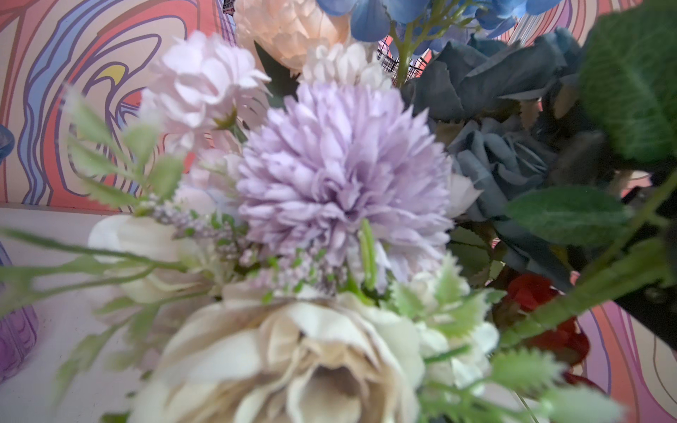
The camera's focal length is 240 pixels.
would 2 in of forward travel leave the gripper short of the ruffled cream rose at pixel (287, 25)
(Y/N)
Y.

Looking at the image, does the ruffled cream rose at pixel (287, 25) sit to the right of the end effector? (Y/N)
N.

